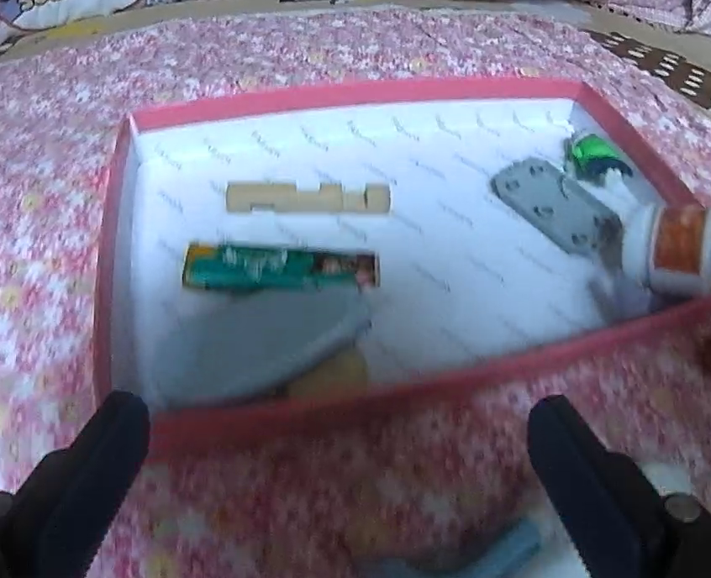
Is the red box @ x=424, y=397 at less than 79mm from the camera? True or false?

False

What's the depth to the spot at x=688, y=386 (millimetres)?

198mm

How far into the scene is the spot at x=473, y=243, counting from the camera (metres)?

0.239m

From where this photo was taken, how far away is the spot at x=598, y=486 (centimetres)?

8.1cm

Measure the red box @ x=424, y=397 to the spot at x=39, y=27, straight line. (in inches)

30.1in

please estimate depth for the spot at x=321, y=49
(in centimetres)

41.1cm

